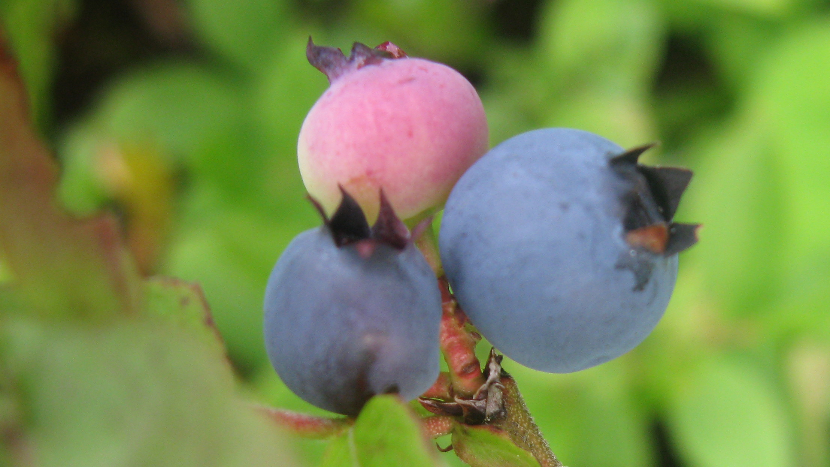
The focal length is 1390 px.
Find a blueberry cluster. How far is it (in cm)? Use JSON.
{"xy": [498, 246], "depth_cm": 5.2}
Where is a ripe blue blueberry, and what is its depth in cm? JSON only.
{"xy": [563, 247], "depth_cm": 5.2}
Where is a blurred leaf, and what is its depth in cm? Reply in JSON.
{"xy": [27, 178], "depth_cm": 4.0}
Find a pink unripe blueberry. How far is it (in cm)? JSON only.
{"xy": [388, 130], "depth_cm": 5.5}
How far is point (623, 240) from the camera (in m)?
0.052
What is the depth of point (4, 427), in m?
0.039
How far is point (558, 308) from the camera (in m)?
0.052
